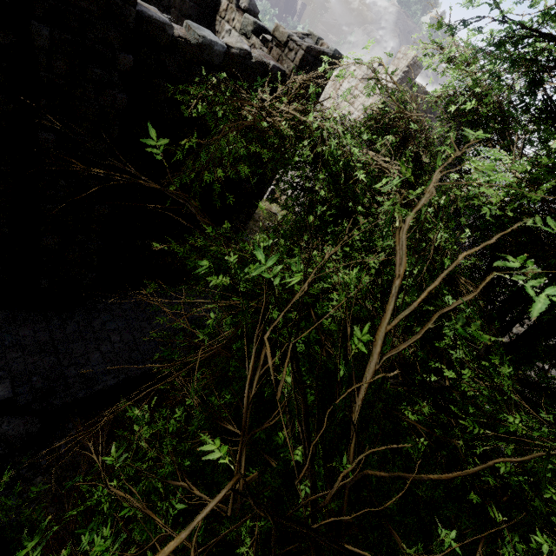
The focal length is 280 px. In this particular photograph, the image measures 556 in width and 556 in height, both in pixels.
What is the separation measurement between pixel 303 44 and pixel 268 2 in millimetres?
84153

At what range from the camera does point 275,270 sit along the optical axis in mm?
1090

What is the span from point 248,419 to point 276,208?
21972 mm

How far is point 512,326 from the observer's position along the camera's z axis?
5.86 m

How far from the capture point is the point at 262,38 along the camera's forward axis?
25.9 ft

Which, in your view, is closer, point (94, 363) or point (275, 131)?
point (275, 131)

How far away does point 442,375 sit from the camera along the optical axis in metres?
3.45

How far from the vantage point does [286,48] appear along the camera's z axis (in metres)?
6.95

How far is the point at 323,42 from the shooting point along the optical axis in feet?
24.4

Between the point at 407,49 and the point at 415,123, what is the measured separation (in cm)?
1741

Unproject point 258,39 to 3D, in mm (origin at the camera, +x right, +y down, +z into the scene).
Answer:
(-564, -6876, 8016)

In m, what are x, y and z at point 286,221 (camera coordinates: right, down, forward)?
(0.12, -0.83, 4.11)

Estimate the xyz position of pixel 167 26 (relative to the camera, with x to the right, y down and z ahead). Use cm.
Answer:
(-205, -466, 515)

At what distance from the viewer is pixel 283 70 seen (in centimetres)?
705

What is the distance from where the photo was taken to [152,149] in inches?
73.2

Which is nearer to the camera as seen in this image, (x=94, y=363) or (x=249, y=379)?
(x=249, y=379)

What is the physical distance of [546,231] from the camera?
146 inches

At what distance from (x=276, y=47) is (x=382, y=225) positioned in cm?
646

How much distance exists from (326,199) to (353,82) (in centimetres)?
2125

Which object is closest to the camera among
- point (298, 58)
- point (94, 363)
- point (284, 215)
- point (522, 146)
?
point (284, 215)

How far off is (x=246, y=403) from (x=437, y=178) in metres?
1.32

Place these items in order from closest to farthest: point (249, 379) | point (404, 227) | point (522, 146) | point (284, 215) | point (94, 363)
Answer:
point (404, 227), point (249, 379), point (284, 215), point (522, 146), point (94, 363)

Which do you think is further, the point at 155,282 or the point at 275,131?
the point at 155,282
